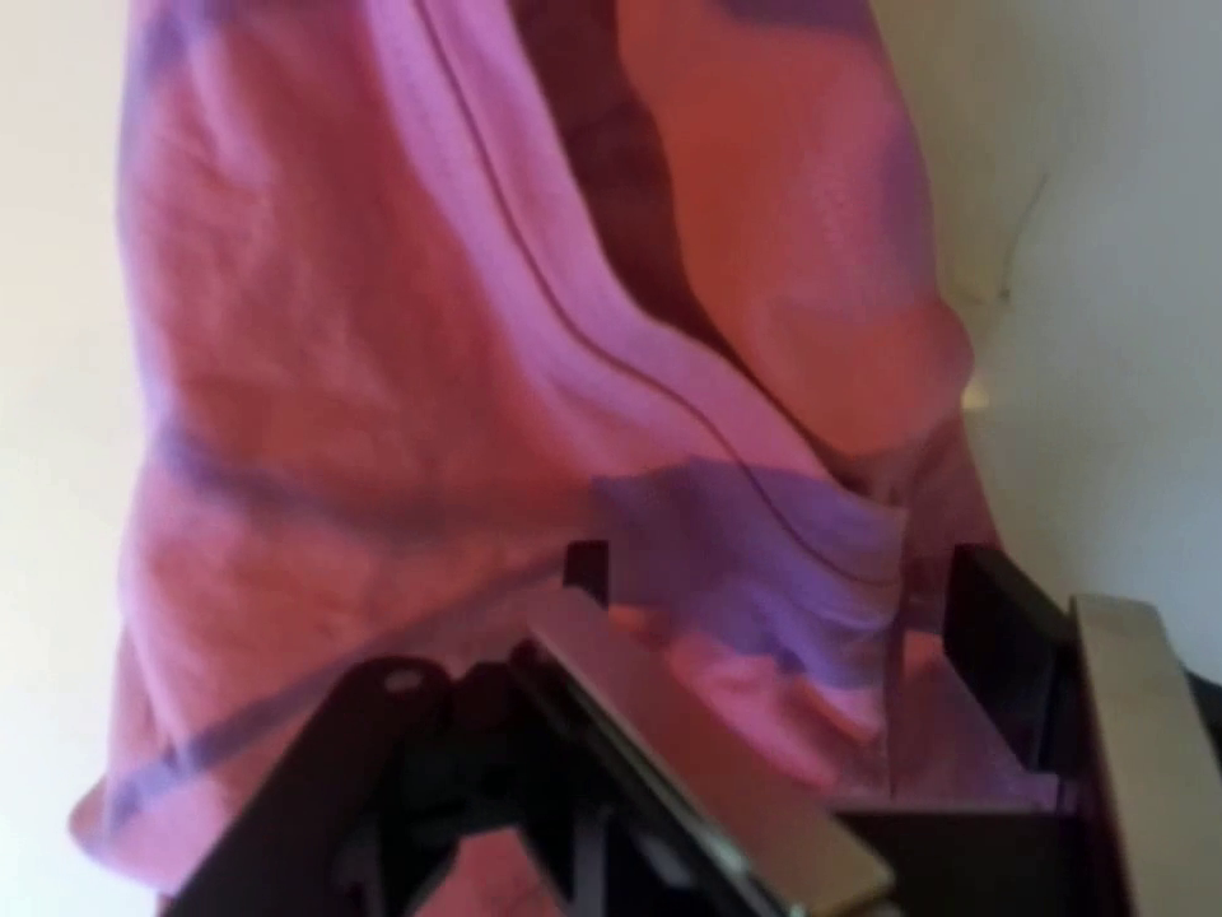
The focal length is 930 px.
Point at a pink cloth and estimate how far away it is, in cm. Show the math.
Pixel: (542, 313)
Endpoints: (150, 446), (971, 359)
Apparent size = sqrt((971 - 150)^2 + (446 - 359)^2) = 826 px
Real size ≈ 14.7 cm
Distance = focal length * real size / apparent size = 930 * 14.7 / 826 = 16.6 cm
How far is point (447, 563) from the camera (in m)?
0.18
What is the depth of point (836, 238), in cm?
15.7
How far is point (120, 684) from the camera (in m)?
0.18
